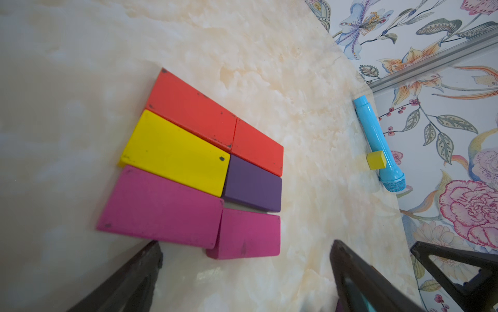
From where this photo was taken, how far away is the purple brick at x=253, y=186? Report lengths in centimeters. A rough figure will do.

From the lens, the purple brick at x=253, y=186 is about 14 centimeters away.

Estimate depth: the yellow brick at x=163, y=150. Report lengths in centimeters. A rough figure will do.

In this image, the depth of the yellow brick at x=163, y=150 is roughly 10 centimeters.

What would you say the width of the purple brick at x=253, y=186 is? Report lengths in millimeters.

Measured across, the purple brick at x=253, y=186 comes to 30 millimeters.

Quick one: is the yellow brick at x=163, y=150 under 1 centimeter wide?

No

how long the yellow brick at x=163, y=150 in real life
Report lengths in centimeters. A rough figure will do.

The true length of the yellow brick at x=163, y=150, not its pixel size, is 6 centimeters.

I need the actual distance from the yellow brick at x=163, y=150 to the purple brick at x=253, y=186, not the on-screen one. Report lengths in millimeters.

As the crow flies, the yellow brick at x=163, y=150 to the purple brick at x=253, y=186 is 70 millimeters.

